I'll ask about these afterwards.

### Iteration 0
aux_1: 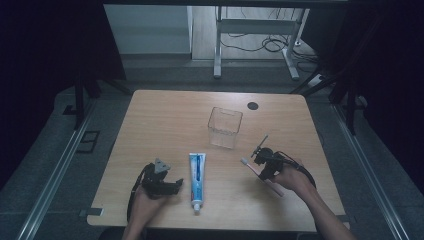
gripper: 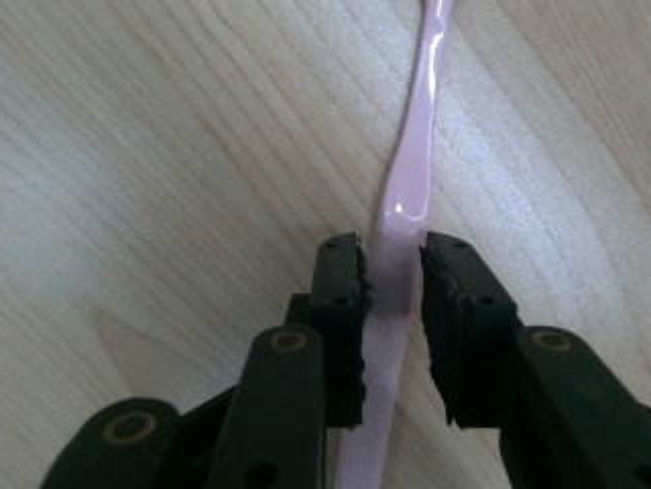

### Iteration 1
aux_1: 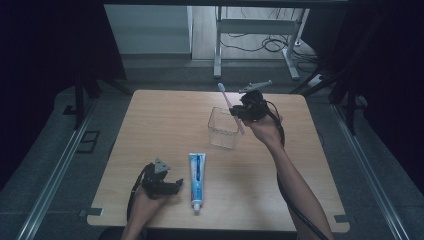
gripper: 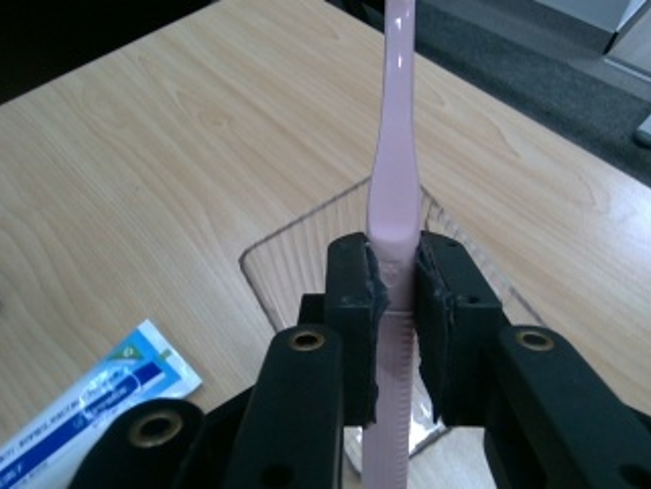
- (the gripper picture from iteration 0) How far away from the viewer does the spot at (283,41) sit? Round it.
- Around 4 inches
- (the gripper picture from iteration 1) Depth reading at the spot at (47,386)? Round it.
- Around 11 inches
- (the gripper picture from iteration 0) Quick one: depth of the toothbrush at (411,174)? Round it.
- Around 4 inches
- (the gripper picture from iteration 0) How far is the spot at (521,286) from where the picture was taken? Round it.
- Around 5 inches
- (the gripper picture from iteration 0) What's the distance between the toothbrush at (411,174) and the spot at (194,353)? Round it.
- Around 3 inches
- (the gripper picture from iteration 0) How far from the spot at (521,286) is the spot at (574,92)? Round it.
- Around 2 inches
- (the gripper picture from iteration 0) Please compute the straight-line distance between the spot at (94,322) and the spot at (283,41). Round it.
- Around 4 inches
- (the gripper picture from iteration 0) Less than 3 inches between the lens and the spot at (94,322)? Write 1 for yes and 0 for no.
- 0
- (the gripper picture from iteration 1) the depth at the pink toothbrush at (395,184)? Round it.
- Around 4 inches
